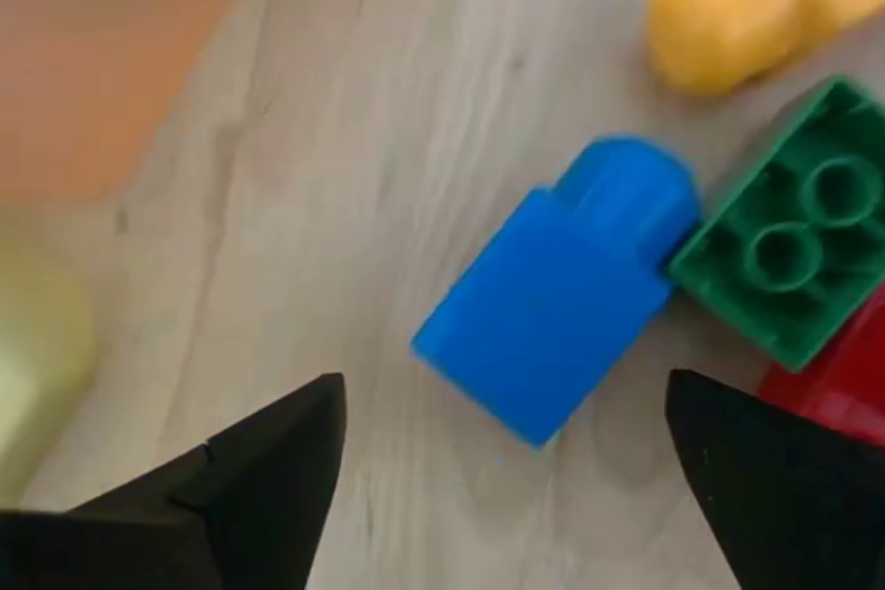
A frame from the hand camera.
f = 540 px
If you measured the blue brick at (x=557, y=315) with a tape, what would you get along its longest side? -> 6.3 centimeters.
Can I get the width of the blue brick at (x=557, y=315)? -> 3.4 centimeters.
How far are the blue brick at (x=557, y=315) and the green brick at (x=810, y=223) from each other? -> 5.2 centimeters.
